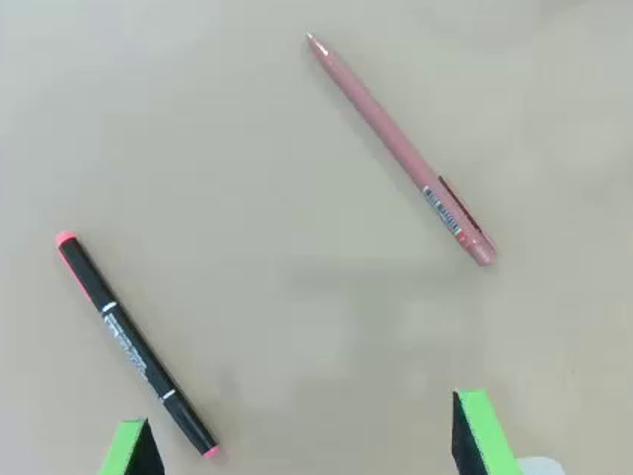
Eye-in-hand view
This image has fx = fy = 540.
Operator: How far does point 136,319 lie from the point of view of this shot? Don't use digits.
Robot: Twenty-six centimetres
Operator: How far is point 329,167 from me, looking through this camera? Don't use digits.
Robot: Twenty-six centimetres
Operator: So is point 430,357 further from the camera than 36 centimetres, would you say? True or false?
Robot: False
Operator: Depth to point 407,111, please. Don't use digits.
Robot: Twenty-six centimetres
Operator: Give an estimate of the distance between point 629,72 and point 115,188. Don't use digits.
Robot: Twenty-eight centimetres
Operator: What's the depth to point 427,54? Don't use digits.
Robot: Twenty-six centimetres
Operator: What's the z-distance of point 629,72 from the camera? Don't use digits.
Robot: Twenty-five centimetres
